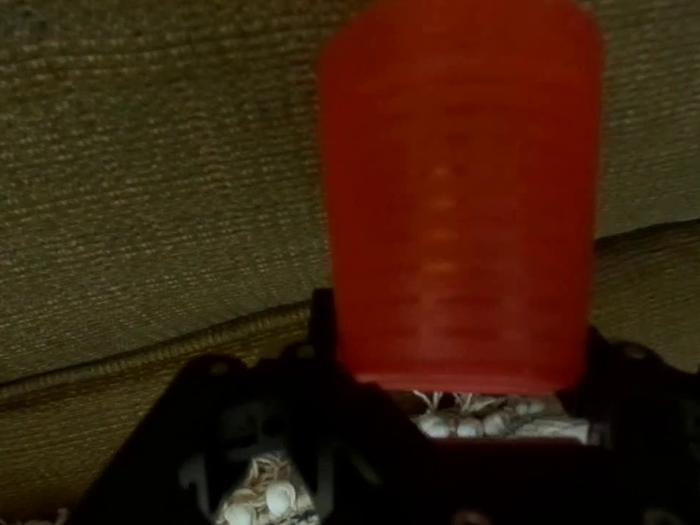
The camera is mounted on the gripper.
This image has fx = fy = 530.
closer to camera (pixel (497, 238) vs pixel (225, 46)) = pixel (497, 238)
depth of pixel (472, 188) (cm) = 11.9
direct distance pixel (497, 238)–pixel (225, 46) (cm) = 9.2
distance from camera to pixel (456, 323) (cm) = 12.3
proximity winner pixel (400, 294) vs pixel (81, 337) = pixel (400, 294)
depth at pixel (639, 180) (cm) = 23.7
